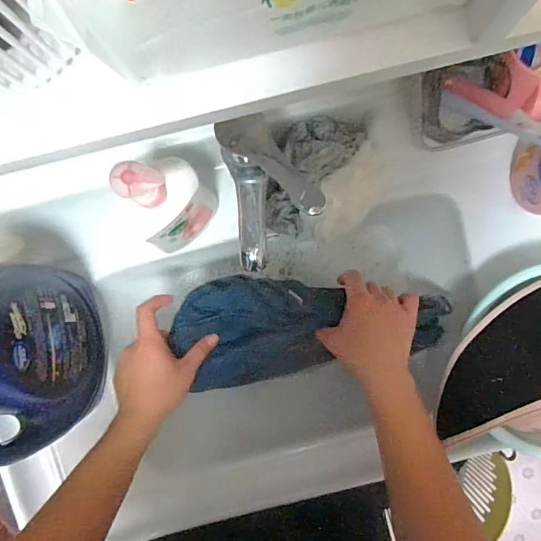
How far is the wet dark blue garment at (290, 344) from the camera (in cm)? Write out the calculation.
Opposite edges: (173, 351), (446, 299)
True size ≈ 34.9 cm
Size in the image = √((446 − 173)² + (351 − 299)²) = 278 px
Focal length ≈ 440 px
Distance from the camera = focal length × true size / size in the image = 440 × 34.9 / 278 = 55.2 cm
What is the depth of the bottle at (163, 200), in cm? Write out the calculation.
Opposite edges: (121, 162), (188, 245)
True size ≈ 11.4 cm
Size in the image = √((188 − 121)² + (245 − 162)²) = 107 px
Distance from the camera = focal length × true size / size in the image = 440 × 11.4 / 107 = 46.9 cm
